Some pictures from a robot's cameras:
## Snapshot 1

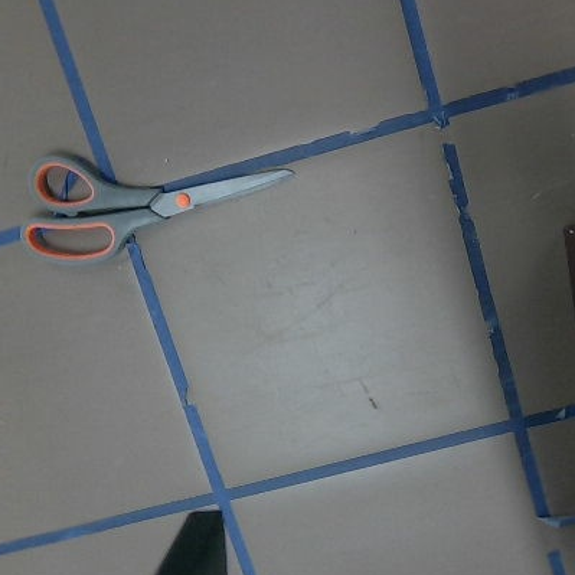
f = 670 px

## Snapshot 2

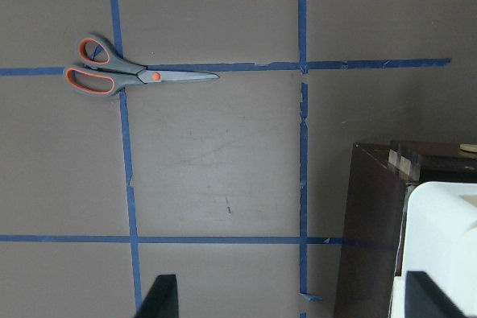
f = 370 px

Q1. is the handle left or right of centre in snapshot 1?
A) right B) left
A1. B) left

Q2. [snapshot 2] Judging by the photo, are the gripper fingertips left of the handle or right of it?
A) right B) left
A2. A) right

